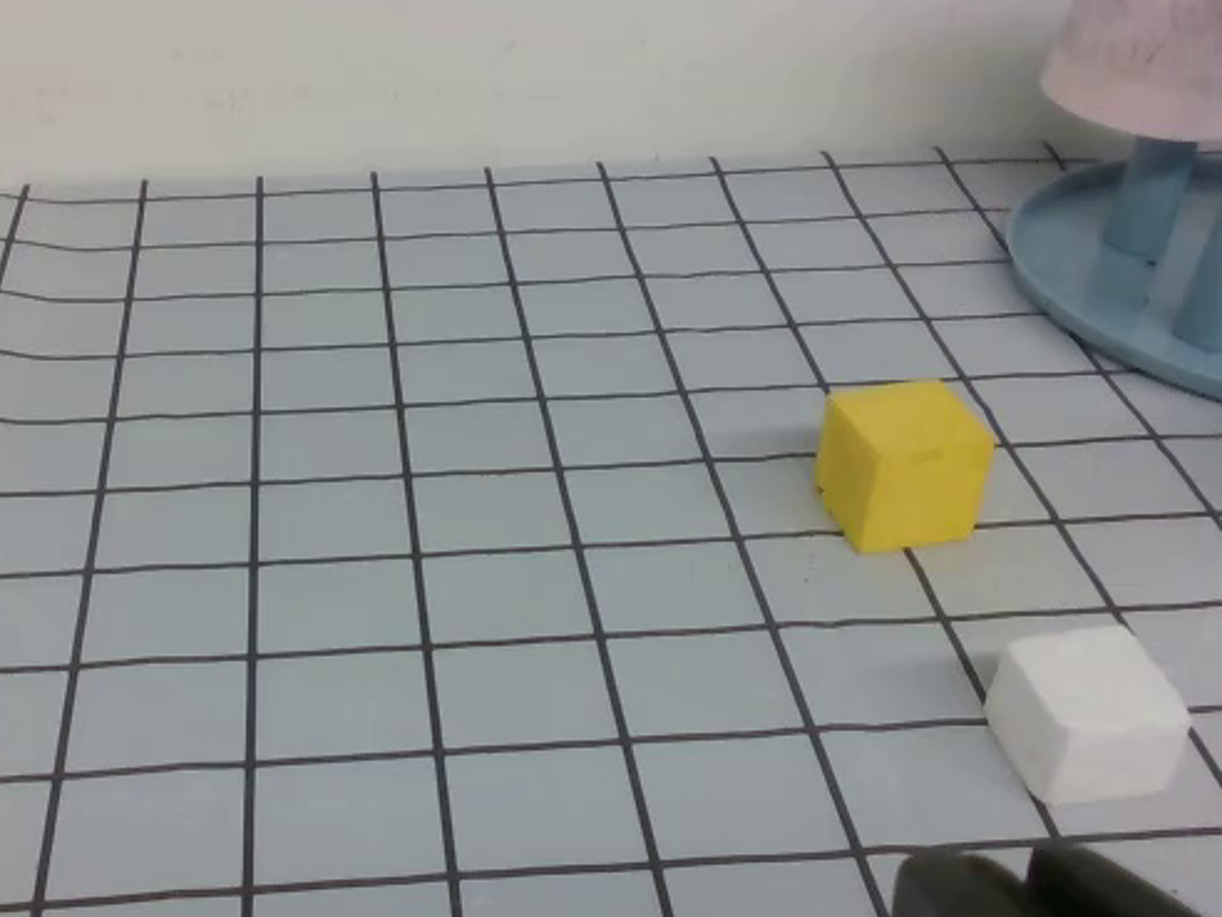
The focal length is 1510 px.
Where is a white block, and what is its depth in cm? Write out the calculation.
Location: (1086, 716)
Opposite edges: (1076, 632), (1099, 797)
Span in pixels = sqrt((1099 - 1076)^2 + (797 - 632)^2) = 167 px
Actual span ≈ 4.1 cm
Depth = focal length * actual span / span in pixels = 1510 * 4.1 / 167 = 37.1 cm
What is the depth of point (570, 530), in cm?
46.3
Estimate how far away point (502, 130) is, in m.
0.659
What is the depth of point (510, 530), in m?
0.463
